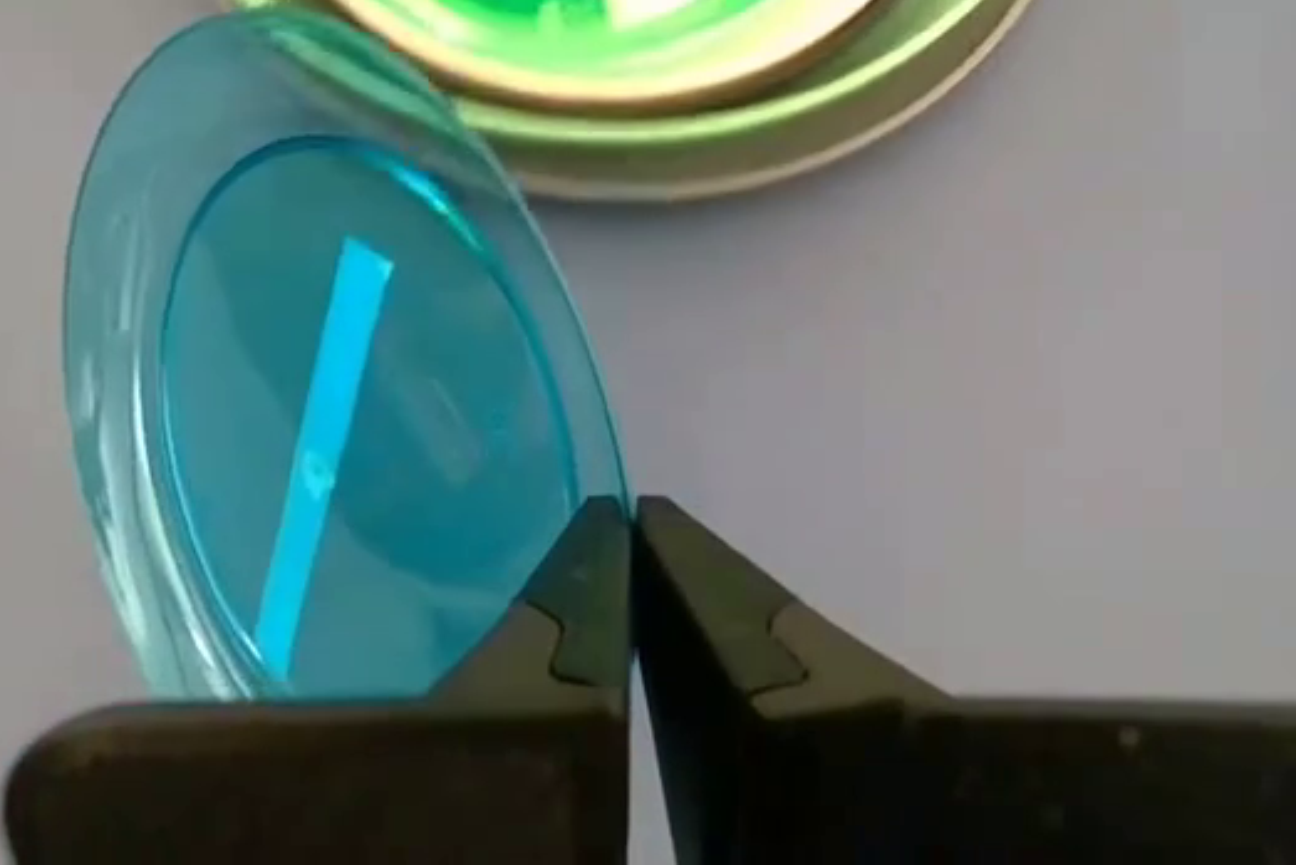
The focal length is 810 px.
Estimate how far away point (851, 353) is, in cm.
22.0
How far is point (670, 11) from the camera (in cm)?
21.4
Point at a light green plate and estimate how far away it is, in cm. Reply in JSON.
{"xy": [722, 149], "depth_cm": 20.2}
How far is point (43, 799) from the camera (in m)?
0.035
